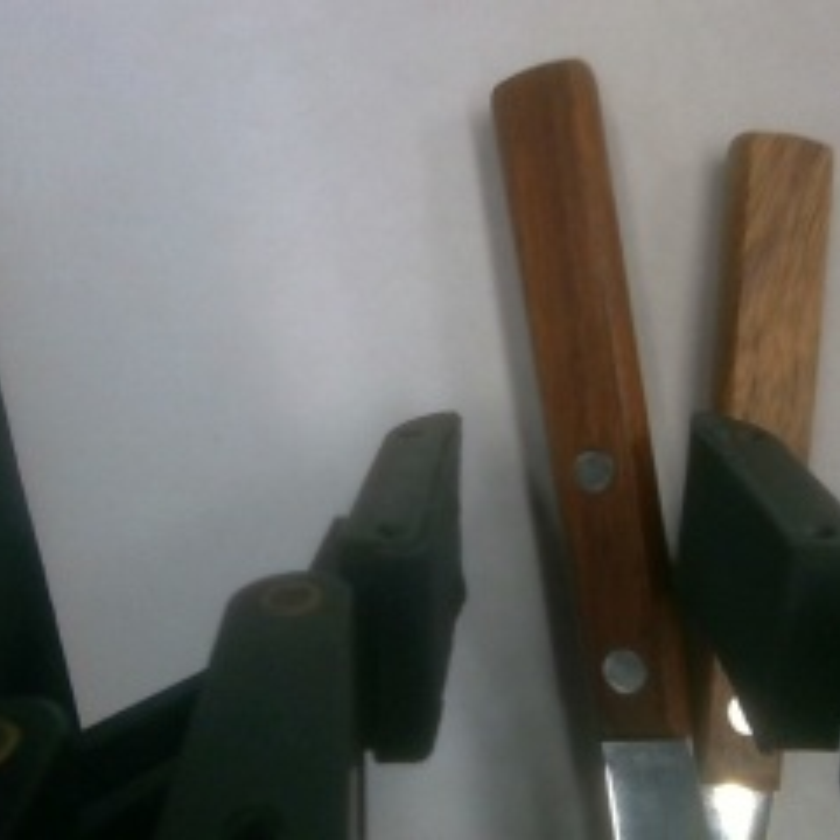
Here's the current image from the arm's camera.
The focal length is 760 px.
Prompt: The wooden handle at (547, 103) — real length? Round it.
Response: Around 4 inches

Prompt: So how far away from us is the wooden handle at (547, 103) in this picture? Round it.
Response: Around 4 inches

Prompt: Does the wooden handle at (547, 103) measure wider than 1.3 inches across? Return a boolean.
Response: False

